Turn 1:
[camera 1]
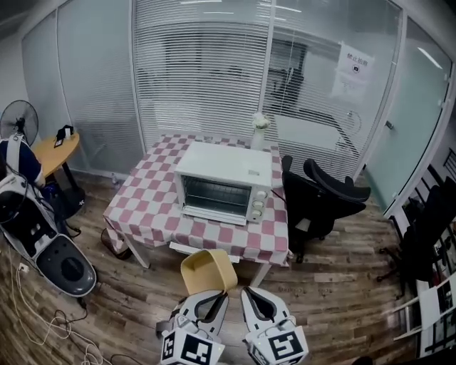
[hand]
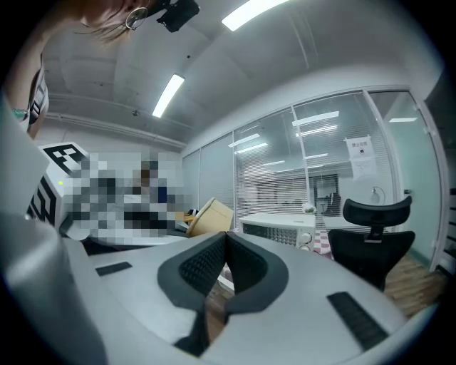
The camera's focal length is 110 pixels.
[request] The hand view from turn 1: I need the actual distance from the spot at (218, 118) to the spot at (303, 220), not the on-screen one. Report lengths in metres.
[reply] 2.54
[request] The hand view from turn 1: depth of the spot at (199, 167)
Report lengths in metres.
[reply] 2.57
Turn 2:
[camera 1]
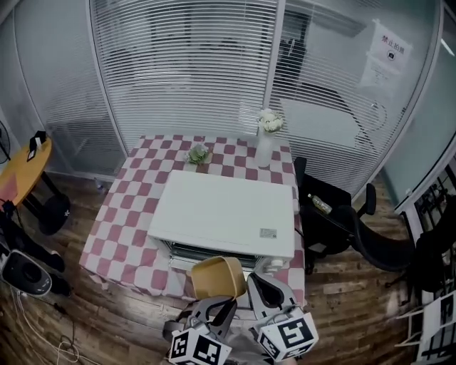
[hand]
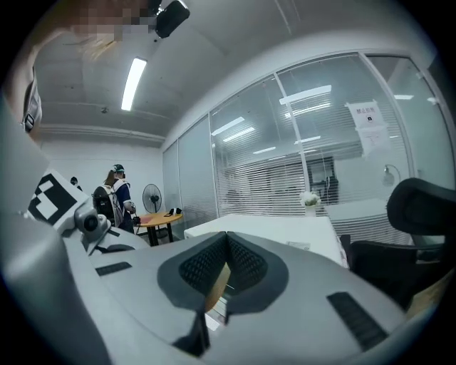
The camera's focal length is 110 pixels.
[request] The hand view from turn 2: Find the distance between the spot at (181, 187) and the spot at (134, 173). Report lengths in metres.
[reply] 1.66
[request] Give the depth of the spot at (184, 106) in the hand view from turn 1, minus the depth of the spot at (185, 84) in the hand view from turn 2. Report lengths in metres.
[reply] 0.67
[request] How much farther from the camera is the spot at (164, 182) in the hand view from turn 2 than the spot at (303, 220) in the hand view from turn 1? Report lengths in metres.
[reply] 2.30
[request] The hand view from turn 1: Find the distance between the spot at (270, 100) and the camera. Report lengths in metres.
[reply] 1.47
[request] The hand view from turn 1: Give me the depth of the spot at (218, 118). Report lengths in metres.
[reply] 2.30
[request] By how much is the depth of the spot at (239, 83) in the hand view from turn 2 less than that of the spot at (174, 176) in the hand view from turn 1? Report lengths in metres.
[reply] 2.10
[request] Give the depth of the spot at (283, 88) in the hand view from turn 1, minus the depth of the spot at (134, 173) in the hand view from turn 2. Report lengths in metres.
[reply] -1.08
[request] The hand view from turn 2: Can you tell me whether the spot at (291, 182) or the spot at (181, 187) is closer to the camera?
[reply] spot at (291, 182)
